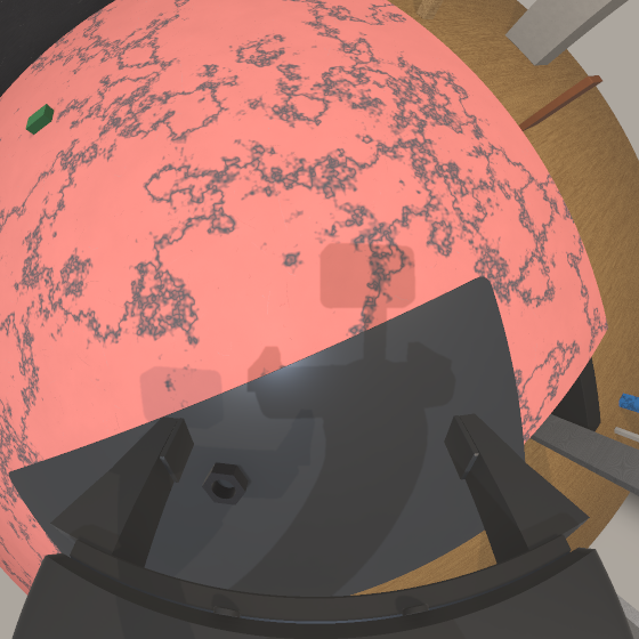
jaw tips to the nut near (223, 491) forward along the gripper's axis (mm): 62
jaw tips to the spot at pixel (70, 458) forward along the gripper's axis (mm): 53
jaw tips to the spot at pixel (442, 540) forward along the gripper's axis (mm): 47
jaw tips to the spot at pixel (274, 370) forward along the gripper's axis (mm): 114
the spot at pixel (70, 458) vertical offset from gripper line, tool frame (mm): down by 141
